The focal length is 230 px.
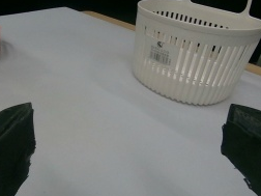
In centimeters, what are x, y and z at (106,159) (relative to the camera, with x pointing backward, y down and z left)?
(-20.8, 5.7, 2.3)

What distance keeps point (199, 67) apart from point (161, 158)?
0.12 meters

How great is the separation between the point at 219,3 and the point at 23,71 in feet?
6.33

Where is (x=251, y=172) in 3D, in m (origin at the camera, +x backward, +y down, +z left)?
(-0.081, 0.026, -0.041)

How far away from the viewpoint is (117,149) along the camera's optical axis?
21.9 cm

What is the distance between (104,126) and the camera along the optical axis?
0.800 ft

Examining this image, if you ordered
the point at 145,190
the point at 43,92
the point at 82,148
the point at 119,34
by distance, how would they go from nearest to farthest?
1. the point at 145,190
2. the point at 82,148
3. the point at 43,92
4. the point at 119,34

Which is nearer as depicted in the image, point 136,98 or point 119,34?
point 136,98

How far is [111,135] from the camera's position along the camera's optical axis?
0.23 m

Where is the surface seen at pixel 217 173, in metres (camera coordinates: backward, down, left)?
(-0.213, 0.069, -0.078)

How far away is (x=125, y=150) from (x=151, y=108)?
3.24 inches

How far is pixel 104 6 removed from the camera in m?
1.60

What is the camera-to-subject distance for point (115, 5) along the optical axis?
1.62 m

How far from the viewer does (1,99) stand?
0.26 meters

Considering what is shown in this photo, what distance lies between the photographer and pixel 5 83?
0.29m

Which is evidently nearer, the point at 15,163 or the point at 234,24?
the point at 15,163

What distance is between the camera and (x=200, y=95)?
0.29 meters

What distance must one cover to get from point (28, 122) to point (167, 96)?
0.24m

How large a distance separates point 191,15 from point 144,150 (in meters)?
0.23

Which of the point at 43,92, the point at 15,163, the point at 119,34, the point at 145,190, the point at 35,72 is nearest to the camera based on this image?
the point at 15,163

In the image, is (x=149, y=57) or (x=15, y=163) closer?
(x=15, y=163)

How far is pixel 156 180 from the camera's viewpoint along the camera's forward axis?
19.6cm

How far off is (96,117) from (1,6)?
1153mm
